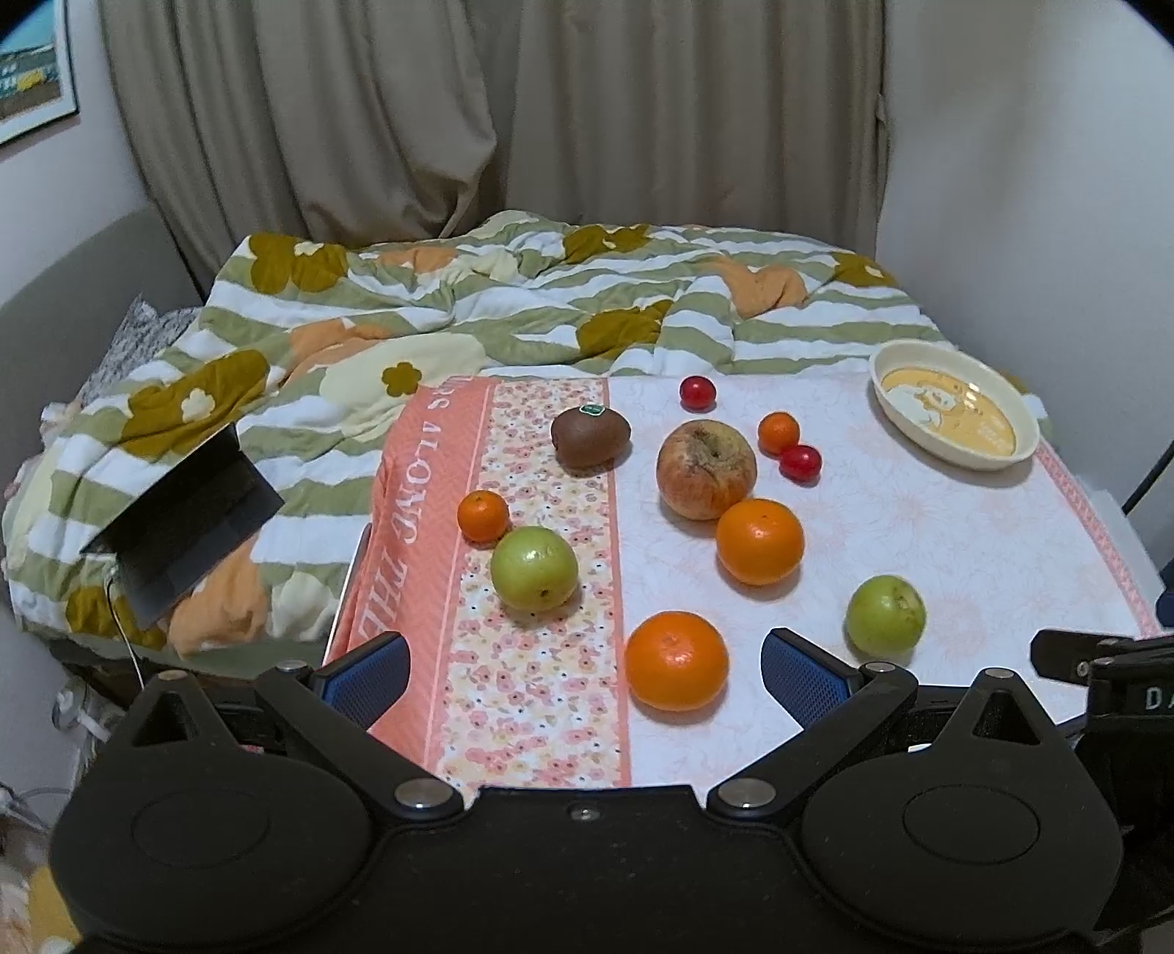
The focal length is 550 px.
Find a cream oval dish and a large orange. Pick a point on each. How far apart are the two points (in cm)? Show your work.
Cream oval dish: at (943, 398), depth ~ 48.5 cm
Large orange: at (674, 657), depth ~ 28.1 cm
Gap across the image ~ 38.9 cm
Depth gap = 48.5 - 28.1 = 20.4 cm
Total distance = sqrt(gap across the image**2 + depth gap**2) = sqrt(38.9**2 + 20.4**2) = 43.9 cm
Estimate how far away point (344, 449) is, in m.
0.77
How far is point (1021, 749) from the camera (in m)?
0.06
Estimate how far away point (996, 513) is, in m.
0.38
